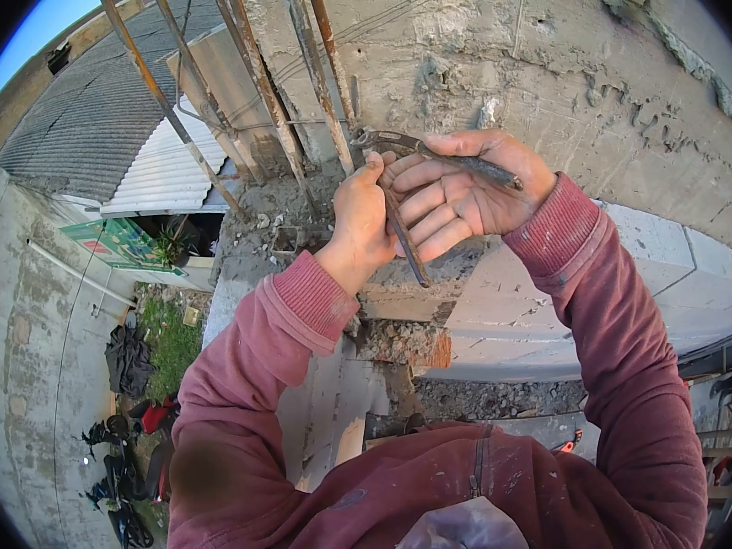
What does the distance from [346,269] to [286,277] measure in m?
0.052

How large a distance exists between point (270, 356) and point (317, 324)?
5.0 cm

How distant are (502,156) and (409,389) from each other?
466 mm

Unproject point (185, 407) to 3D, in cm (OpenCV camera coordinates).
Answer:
(-16.9, 12.2, 20.0)

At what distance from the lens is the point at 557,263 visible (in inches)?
6.79

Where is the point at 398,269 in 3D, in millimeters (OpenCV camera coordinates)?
(46, -8, 397)

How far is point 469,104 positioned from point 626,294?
25.4 cm

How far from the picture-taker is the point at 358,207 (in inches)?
8.80

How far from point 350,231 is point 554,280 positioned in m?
0.167

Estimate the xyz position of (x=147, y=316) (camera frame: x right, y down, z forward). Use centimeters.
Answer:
(-370.8, 67.8, 366.0)

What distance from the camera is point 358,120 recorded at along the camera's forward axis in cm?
30.6

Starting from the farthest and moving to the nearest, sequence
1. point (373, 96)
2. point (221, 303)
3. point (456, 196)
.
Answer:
1. point (221, 303)
2. point (373, 96)
3. point (456, 196)

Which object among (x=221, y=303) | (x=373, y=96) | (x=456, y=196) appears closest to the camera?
(x=456, y=196)

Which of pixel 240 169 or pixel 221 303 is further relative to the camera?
pixel 240 169

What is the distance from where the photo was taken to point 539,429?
107.3 centimetres

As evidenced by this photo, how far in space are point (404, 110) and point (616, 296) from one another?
287 mm

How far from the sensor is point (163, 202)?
160.1cm

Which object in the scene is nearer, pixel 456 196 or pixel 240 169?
pixel 456 196

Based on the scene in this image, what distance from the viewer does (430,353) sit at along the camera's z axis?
2.023 feet

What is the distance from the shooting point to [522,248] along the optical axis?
189 mm

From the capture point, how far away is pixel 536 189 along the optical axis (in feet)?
0.546

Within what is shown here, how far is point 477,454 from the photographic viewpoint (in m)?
0.238
